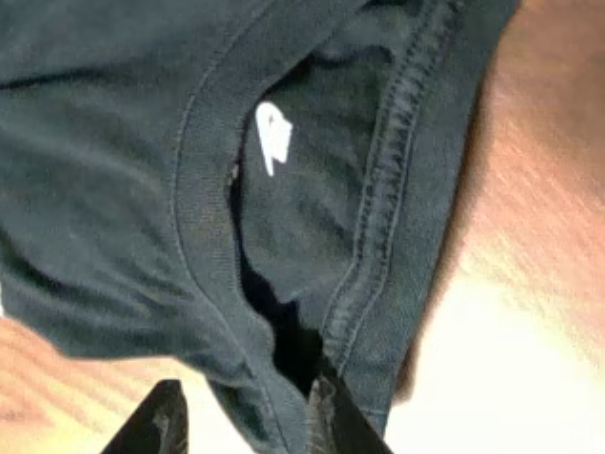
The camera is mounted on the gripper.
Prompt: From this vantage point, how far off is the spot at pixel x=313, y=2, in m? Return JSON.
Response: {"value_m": 0.178}

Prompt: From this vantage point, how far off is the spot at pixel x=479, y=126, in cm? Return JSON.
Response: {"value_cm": 18.2}

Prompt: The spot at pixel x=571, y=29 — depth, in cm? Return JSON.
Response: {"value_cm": 17.0}

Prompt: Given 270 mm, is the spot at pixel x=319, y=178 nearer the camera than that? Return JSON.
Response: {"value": true}

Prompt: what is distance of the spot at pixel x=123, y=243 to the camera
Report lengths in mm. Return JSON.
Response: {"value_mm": 195}

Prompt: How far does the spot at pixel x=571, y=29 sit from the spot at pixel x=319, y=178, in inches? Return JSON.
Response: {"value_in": 3.1}

